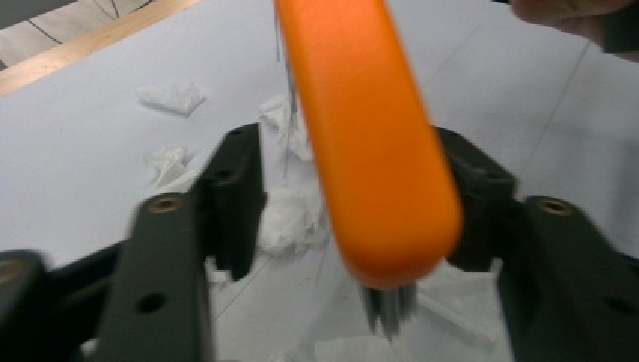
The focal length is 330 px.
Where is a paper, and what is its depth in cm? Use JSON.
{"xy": [178, 98], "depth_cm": 26.8}
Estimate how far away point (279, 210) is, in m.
0.190
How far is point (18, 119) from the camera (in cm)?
26.7
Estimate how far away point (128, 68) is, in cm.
30.7
